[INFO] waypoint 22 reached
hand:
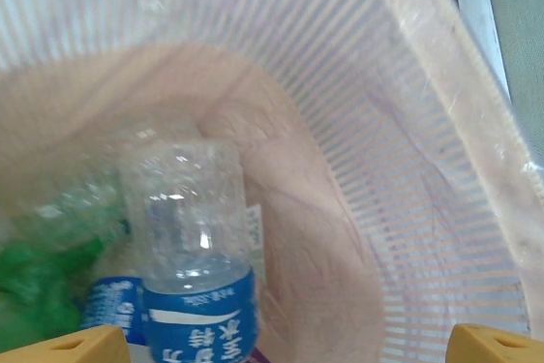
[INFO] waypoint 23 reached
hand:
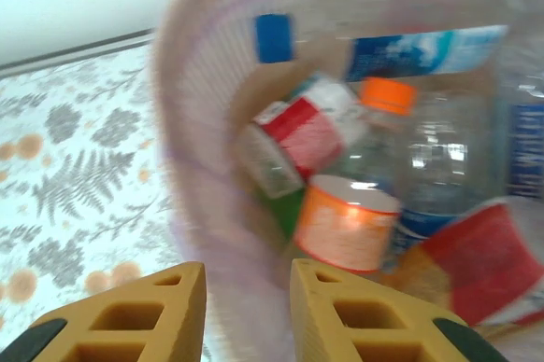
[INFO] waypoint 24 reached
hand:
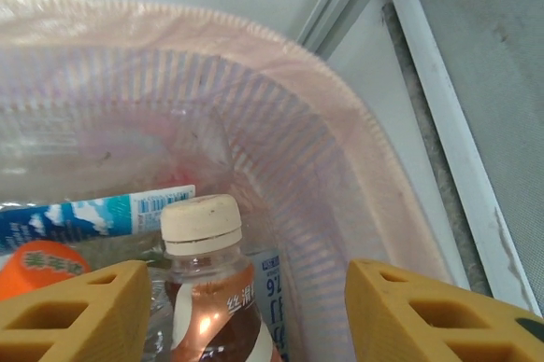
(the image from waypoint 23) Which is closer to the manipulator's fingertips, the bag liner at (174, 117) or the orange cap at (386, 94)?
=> the bag liner
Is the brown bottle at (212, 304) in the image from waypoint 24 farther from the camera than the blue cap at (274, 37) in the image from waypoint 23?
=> no
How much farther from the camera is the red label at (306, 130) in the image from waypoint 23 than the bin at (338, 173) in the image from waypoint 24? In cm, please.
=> 10.3 cm
